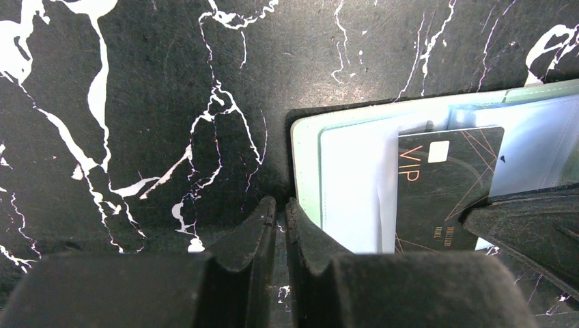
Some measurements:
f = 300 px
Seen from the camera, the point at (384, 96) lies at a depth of 13.1 centimetres.
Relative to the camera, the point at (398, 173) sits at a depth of 14.3 centimetres.
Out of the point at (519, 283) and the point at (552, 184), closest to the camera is the point at (552, 184).
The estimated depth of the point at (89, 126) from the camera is 11.8 centimetres.
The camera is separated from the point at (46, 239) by 14.0 centimetres.
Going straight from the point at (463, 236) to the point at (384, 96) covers 9.7 centimetres.
